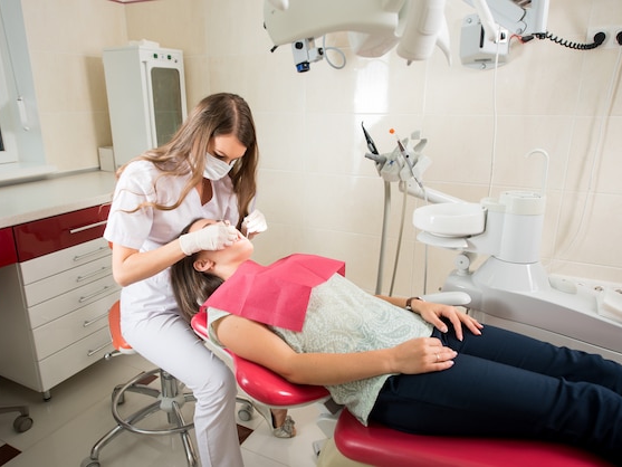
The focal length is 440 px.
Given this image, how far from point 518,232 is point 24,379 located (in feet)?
6.67

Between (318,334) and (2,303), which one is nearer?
(318,334)

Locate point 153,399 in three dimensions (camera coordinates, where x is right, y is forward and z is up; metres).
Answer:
(-0.71, 1.98, -0.74)

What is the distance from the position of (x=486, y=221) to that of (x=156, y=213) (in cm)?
104

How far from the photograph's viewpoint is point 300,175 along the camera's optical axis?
2370mm

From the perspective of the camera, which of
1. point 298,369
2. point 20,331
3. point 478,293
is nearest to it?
point 298,369

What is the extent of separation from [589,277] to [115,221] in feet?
6.12

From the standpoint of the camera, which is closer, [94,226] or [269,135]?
[94,226]

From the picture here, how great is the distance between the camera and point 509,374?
3.38 feet

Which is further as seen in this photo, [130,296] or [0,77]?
[0,77]

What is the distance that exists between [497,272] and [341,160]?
1078 millimetres

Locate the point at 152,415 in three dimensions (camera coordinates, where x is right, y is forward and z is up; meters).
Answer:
(-0.68, 1.89, -0.78)

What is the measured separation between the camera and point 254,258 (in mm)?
2649

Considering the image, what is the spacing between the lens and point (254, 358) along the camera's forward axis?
3.43ft

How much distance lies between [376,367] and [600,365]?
1.87 feet

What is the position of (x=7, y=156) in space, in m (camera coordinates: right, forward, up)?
(-1.60, 2.31, 0.40)

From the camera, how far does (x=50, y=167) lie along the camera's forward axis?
2297 mm

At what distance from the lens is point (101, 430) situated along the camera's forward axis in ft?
5.84

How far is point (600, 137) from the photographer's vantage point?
1771mm

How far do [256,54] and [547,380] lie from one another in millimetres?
1964

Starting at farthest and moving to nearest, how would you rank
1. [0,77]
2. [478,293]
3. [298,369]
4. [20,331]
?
[0,77]
[20,331]
[478,293]
[298,369]

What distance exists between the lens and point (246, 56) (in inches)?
91.2

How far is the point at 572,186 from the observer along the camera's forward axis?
1.85 metres
